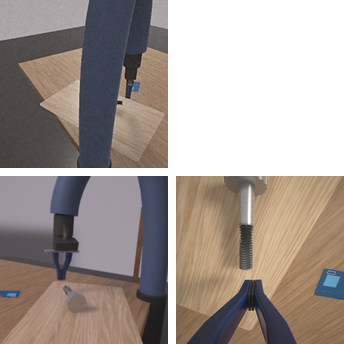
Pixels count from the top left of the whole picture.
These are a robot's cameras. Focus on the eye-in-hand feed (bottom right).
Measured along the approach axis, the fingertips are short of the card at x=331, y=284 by 4.5 cm.
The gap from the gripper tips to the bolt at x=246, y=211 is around 8.8 cm.
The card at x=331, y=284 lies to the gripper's right.
